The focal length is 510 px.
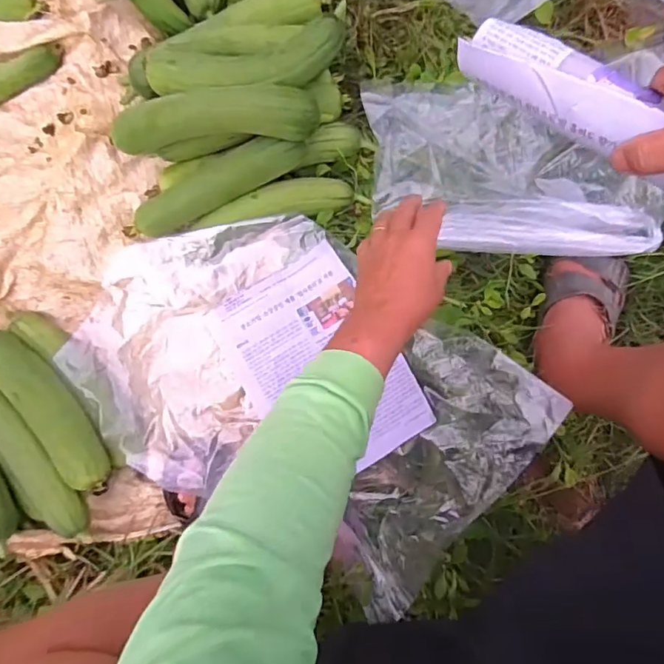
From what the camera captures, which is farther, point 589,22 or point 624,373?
point 589,22

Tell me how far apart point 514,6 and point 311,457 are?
597 mm

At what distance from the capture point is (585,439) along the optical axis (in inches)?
25.87

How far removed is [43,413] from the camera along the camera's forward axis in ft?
2.252

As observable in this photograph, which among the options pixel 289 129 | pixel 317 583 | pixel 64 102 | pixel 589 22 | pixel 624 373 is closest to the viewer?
pixel 317 583

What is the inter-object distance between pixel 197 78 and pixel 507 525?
0.681 m

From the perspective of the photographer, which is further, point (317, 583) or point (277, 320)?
point (277, 320)

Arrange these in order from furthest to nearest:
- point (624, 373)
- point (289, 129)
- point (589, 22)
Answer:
point (589, 22) → point (289, 129) → point (624, 373)

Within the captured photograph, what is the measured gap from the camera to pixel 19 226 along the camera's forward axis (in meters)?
0.721

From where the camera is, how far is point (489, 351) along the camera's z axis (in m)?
0.569

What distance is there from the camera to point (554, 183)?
611 millimetres

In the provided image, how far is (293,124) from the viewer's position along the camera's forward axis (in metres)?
0.570

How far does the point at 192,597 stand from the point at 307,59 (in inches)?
21.68

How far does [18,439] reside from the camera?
0.702 meters

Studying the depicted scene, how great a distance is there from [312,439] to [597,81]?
1.061 feet

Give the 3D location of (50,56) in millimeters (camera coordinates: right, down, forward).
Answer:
(-394, -392, 748)

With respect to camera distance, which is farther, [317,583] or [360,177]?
[360,177]

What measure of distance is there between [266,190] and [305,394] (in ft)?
1.245

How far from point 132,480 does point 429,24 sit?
0.742 metres

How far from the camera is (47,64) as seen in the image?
753mm

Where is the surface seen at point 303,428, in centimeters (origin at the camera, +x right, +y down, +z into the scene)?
(-1.6, 6.2, 33.8)

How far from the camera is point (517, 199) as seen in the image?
61.4cm

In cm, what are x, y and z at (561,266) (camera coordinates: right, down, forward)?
(30.2, -8.5, 63.2)
